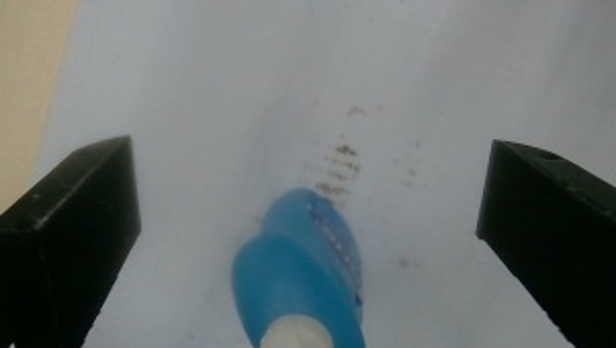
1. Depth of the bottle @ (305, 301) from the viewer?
20.9 centimetres.
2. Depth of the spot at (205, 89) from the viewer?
36.7 centimetres.
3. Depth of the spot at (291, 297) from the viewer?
21.0 centimetres.
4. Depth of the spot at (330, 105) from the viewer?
36.3 centimetres.
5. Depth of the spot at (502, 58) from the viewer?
35.1 centimetres.
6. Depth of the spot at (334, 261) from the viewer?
25.6 centimetres.
